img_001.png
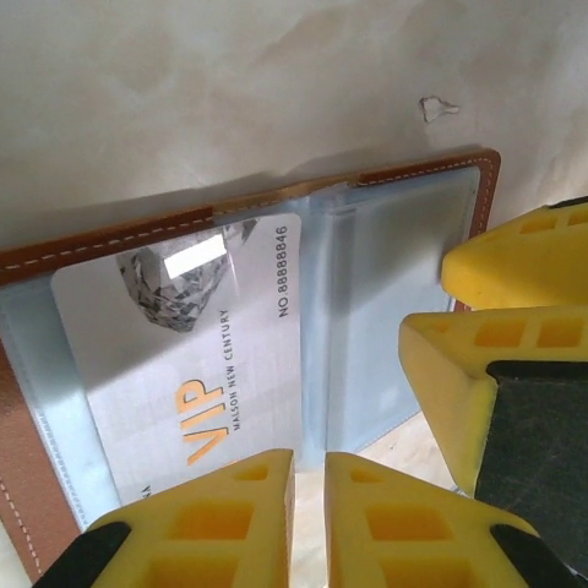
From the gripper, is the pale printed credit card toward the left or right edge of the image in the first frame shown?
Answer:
left
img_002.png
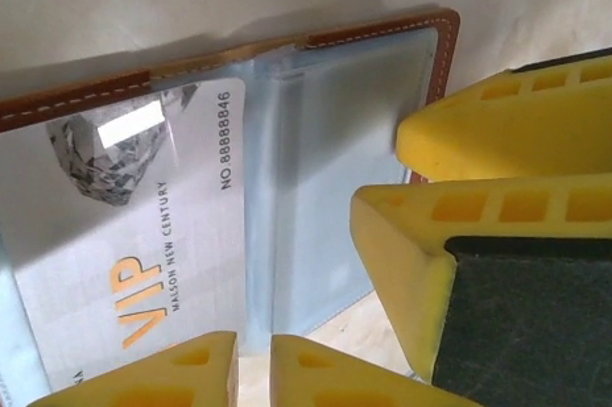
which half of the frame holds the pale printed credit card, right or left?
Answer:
left
